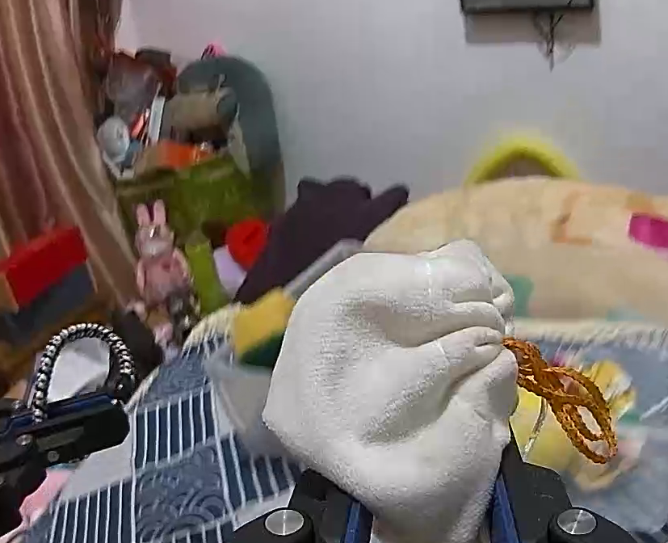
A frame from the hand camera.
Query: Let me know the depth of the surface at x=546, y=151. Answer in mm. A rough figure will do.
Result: About 1397 millimetres from the camera.
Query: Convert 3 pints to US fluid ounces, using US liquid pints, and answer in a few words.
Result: 48 US fluid ounces
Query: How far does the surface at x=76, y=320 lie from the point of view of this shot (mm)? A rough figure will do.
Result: Looks like 1107 millimetres.
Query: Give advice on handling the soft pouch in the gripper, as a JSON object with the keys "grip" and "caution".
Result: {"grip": "gentle but firm hold on the fabric", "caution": "keep the dangling cord from snagging"}
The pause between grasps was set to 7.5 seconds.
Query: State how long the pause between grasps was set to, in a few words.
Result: 7.5 seconds
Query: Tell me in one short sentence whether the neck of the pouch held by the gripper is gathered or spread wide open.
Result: The neck of the pouch is gathered together.
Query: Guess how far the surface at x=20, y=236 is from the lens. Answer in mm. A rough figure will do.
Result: About 1579 millimetres.
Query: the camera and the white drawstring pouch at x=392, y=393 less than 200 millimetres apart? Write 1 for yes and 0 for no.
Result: 1
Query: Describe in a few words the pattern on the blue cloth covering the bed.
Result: Patchwork of stripes and swirls
